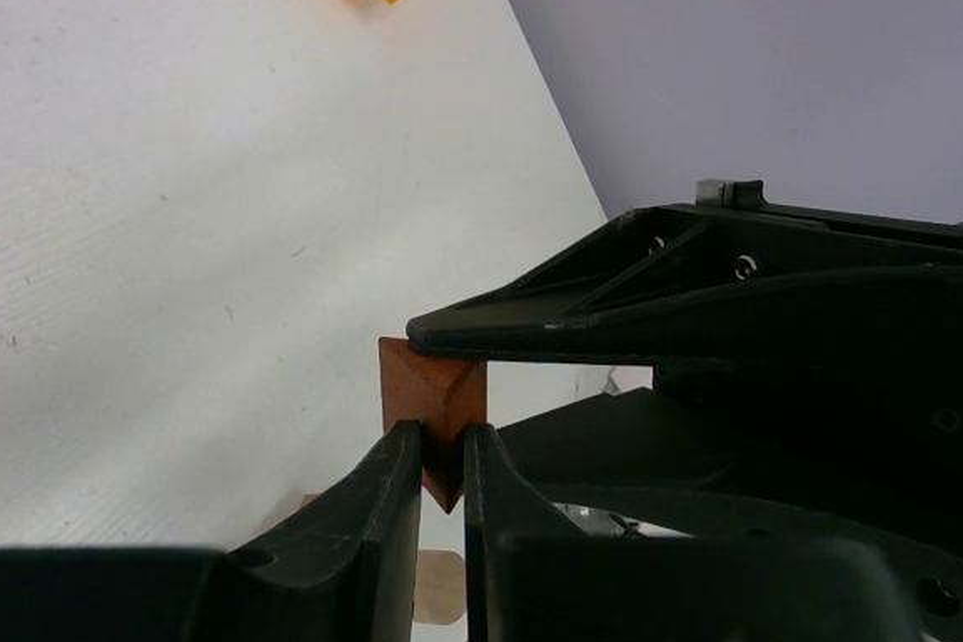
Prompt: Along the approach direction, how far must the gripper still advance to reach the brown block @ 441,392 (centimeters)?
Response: 1.1

